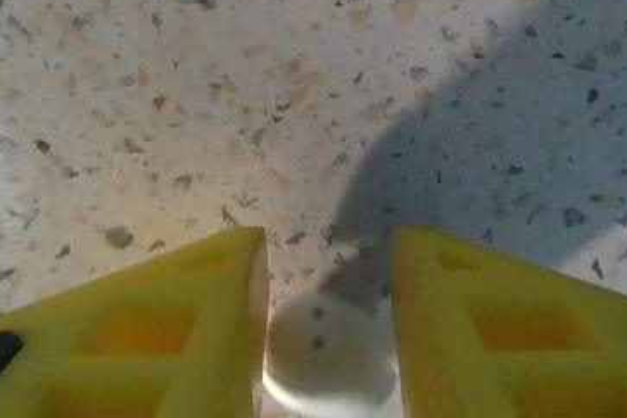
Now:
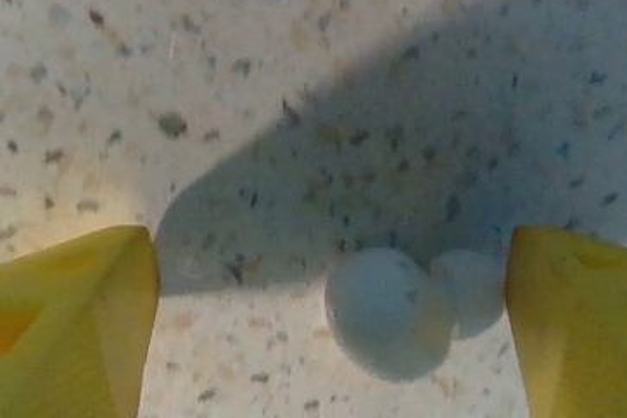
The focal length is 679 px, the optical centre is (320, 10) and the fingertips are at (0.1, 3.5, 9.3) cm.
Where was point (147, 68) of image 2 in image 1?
[93, 187]
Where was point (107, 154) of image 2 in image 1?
[57, 268]
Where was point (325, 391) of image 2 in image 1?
out of view
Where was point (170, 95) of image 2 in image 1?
[115, 211]
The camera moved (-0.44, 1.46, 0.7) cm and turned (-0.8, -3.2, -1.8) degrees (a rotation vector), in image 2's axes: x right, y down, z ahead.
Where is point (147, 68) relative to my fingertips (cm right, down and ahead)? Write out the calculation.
Match in image 1: (93, 187)
Lens distortion: small
Without the rotation = (93, 187) rotated by (0.8, 3.2, 1.8) degrees = (130, 168)
Shift in y = 168 − 68 = 100 px
Pixels from centre = 168 − 10 = 158 px
Depth = (focal length × move down − pixels from centre × move ahead) / shift = (679 × 1.46 − 158 × 0.7) / 100 = (991.34 − 110.6) / 100 = 880.74 / 100 = 8.8 cm
Right of the camera = (x − centre x) × depth / focal length = (147 − 320) × 8.8 / 679 = -2.2 cm
Down from the camera = (y − centre y) × depth / focal length = (68 − 10) × 8.8 / 679 = 0.8 cm
From the fingertips = (right, down, depth) − fingertips = (-2.2, 0.8, 8.8) − (0.1, 3.5, 9.3) = (-2.3, -2.7, -0.5) cm
Between the fingers? no
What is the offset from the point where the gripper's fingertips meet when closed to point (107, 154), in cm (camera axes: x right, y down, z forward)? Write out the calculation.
Match in image 1: (57, 268)
Lens distortion: small
Without the rotation = (57, 268) rotated by (0.8, 3.2, 1.8) degrees = (93, 245)
Shift in y = 245 − 154 = 91 px
Pixels from centre = 245 − 10 = 235 px
Depth = (focal length × move down − pixels from centre × move ahead) / shift = (679 × 1.46 − 235 × 0.7) / 91 = (991.34 − 164.5) / 91 = 826.84 / 91 = 9.1 cm
Right of the camera = (x − centre x) × depth / focal length = (107 − 320) × 9.1 / 679 = -2.9 cm
Down from the camera = (y − centre y) × depth / focal length = (154 − 10) × 9.1 / 679 = 1.9 cm
From the fingertips = (right, down, depth) − fingertips = (-2.9, 1.9, 9.1) − (0.1, 3.5, 9.3) = (-3.0, -1.6, -0.2) cm
Between the fingers? maybe
